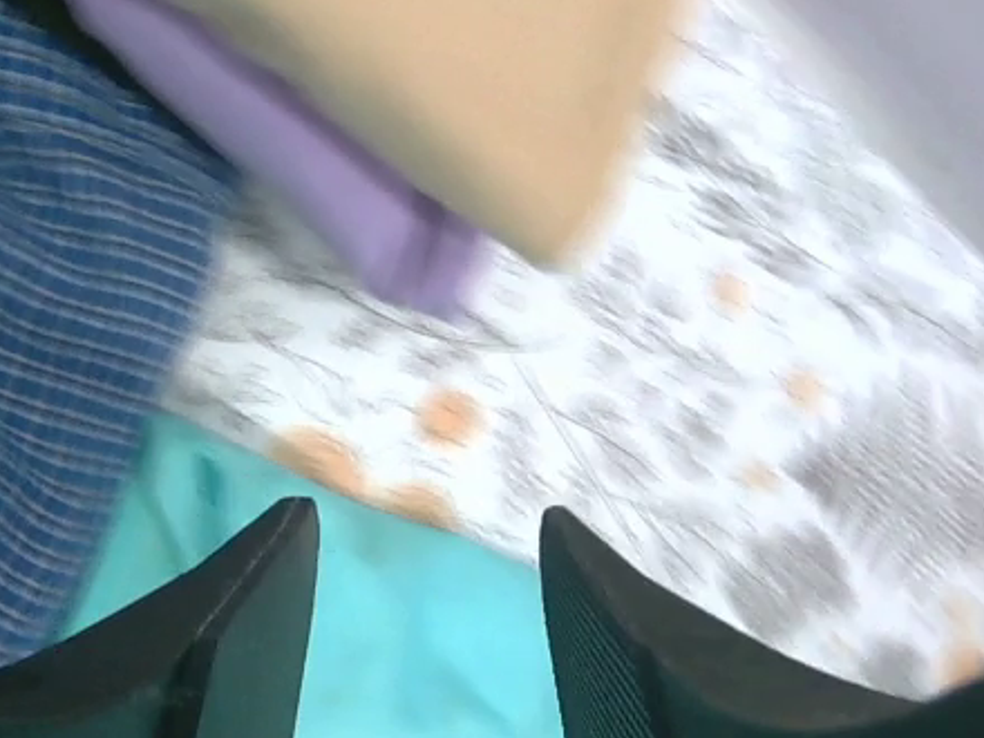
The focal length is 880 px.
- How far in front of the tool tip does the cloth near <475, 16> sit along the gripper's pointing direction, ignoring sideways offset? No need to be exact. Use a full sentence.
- Along the tool axis, the cloth near <475, 16> sits beyond the tool tip by 10 cm.
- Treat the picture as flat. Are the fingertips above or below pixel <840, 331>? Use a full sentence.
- In the picture, the fingertips are below pixel <840, 331>.
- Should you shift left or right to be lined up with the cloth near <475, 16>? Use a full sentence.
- Relative to the end effector, the cloth near <475, 16> falls on the right.
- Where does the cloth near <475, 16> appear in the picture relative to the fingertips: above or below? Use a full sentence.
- In the picture, the cloth near <475, 16> is above the fingertips.
